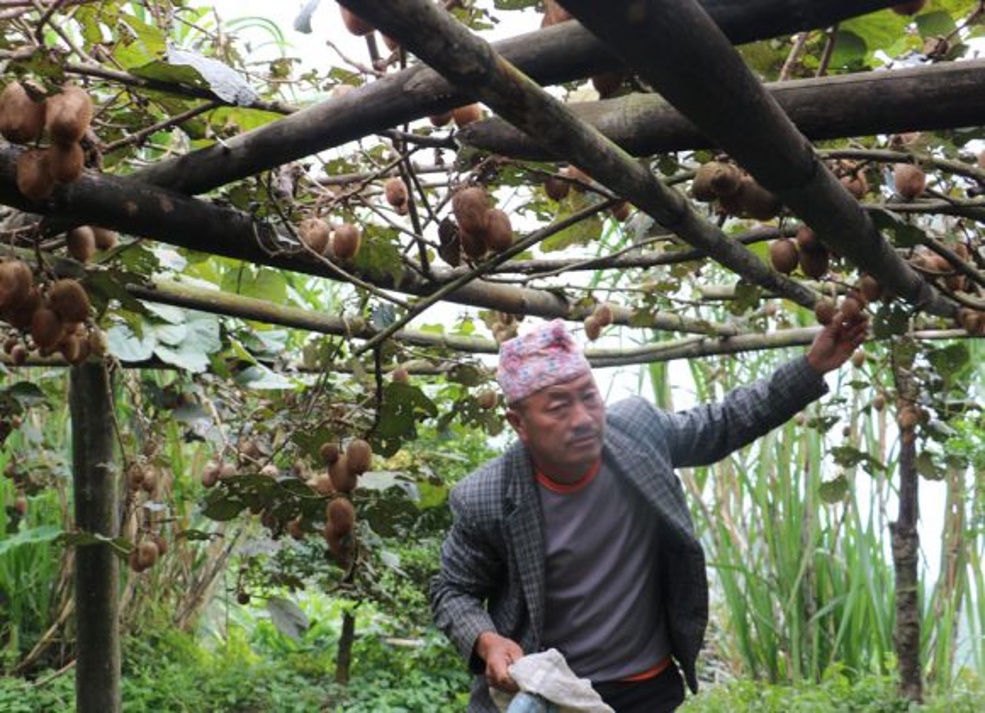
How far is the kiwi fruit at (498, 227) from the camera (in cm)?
161.3
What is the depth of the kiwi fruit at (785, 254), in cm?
186.7
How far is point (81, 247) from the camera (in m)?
1.731
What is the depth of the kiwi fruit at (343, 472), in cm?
193.1
